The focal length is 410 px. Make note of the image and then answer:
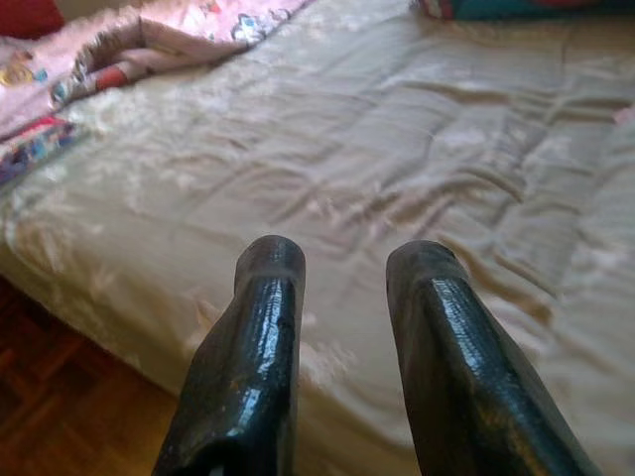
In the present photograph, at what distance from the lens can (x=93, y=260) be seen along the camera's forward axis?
0.587 metres

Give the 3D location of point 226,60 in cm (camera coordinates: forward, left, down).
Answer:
(94.8, 22.1, -41.5)

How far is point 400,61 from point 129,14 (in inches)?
35.44

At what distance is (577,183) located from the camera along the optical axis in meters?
0.529

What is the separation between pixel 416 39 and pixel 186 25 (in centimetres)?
62.2

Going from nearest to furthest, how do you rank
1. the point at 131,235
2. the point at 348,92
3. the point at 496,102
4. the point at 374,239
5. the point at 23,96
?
1. the point at 374,239
2. the point at 131,235
3. the point at 496,102
4. the point at 348,92
5. the point at 23,96

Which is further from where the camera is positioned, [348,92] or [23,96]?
[23,96]

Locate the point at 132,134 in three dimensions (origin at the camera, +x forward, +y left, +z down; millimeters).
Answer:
(792, 370, -203)

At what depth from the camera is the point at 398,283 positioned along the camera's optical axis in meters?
0.090

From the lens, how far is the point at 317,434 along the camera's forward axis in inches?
15.94

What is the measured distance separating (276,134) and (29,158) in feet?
1.622

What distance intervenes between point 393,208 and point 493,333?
490mm

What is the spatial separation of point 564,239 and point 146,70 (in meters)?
0.934

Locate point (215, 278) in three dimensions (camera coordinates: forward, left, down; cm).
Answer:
(51.1, 13.3, 5.1)

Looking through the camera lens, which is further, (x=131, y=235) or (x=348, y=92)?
(x=348, y=92)

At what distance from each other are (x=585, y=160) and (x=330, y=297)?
0.404 m

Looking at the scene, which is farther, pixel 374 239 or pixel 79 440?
pixel 79 440

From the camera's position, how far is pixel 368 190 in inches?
22.68

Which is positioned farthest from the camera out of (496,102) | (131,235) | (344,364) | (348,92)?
(348,92)

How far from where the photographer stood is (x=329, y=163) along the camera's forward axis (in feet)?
2.080

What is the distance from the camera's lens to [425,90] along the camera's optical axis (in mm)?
737

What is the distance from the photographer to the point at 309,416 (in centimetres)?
40.6

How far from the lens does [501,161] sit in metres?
0.586
